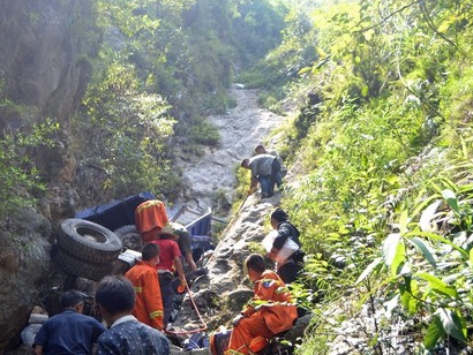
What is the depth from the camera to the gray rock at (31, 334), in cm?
652.0
